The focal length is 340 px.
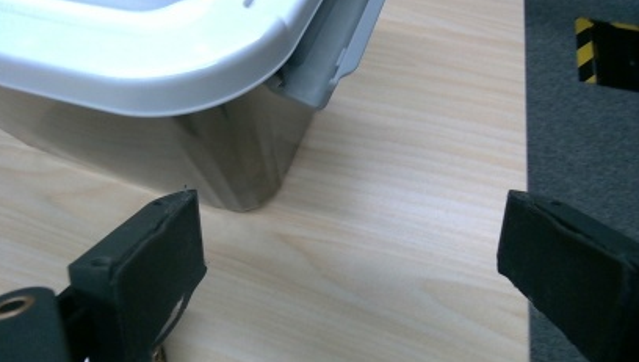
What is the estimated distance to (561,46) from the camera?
3.795ft

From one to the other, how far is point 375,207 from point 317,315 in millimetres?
73

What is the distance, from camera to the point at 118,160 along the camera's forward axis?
18.8 centimetres

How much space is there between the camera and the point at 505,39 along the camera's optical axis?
0.29m

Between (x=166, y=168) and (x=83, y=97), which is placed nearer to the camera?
(x=83, y=97)

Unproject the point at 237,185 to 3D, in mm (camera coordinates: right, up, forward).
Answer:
(-43, -2, 177)

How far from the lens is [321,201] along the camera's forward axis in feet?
0.71

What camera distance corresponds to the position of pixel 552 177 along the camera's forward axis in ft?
3.01

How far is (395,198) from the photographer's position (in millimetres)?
215

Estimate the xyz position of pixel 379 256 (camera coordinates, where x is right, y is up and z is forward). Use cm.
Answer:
(3.5, -4.4, 19.7)

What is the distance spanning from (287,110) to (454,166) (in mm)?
122

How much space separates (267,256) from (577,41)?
1.43 m

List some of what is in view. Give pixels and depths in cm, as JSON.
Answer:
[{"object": "grey latch", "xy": [334, 46], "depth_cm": 13.4}, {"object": "box", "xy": [224, 149], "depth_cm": 14.4}]

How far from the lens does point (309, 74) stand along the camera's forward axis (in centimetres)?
12.8

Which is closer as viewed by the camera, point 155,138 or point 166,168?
point 155,138

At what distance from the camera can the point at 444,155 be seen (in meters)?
0.23

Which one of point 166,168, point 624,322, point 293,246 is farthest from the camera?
point 293,246

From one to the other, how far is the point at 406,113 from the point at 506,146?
0.237 feet
